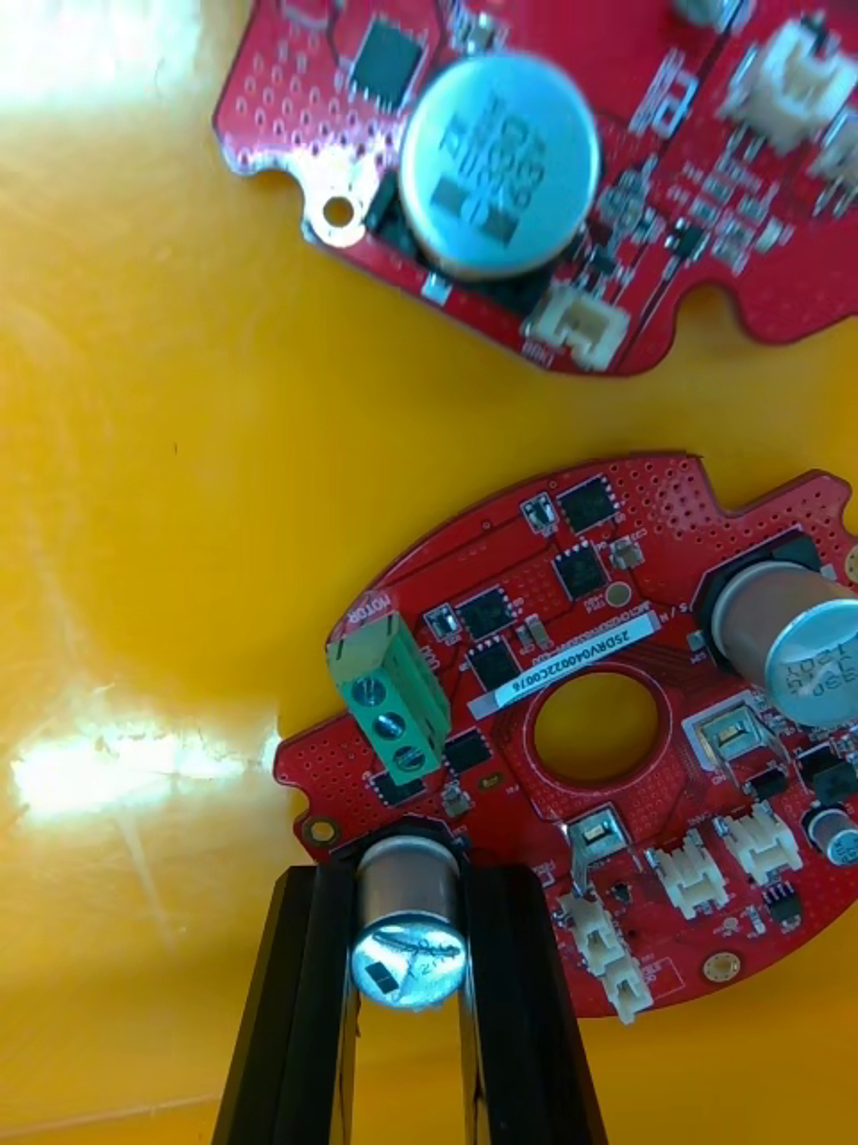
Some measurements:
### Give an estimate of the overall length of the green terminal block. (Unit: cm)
Maybe 2.0 cm.

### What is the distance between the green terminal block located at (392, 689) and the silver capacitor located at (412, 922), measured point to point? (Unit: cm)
3.1 cm

